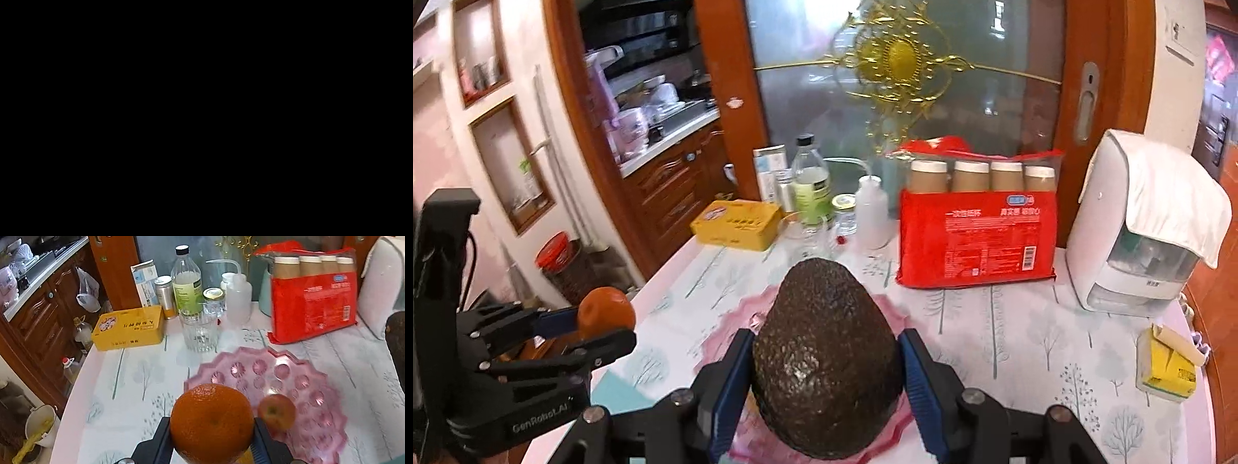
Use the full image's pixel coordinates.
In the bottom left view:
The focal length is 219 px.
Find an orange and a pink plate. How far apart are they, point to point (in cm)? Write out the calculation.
Orange: pixel (212, 425), depth ≈ 9.7 cm
Pink plate: pixel (317, 412), depth ≈ 34.4 cm
Difference across the image ≈ 19.5 cm
Depth difference = 34.4 − 9.7 = 24.7 cm
Straight-line distance = √(difference across the image² + depth difference²) = √(19.5² + 24.7²) = 31.5 cm
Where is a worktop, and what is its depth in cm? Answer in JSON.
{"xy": [125, 383], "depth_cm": 45.4}
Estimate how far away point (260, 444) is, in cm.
9.4
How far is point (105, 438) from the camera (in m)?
0.37
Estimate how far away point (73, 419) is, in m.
0.40
